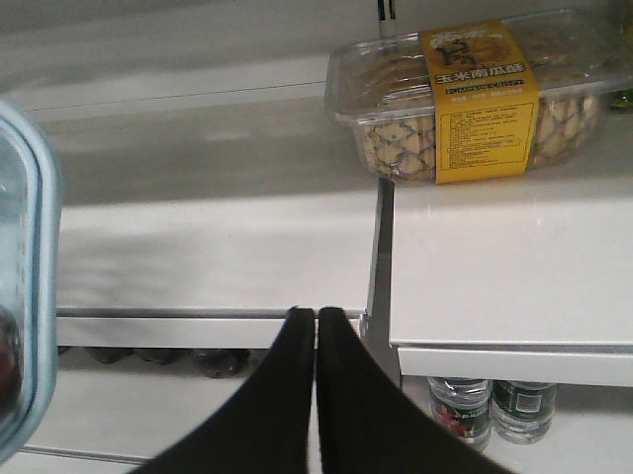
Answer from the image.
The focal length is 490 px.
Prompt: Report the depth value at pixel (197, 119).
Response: Around 0.617 meters

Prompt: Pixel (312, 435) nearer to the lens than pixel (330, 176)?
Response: Yes

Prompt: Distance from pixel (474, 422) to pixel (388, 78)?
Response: Around 0.321 meters

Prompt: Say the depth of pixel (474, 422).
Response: Around 0.456 meters

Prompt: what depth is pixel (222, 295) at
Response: Around 0.374 meters

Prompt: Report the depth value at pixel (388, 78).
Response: Around 0.395 meters

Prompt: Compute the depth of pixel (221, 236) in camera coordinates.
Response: Around 0.428 meters

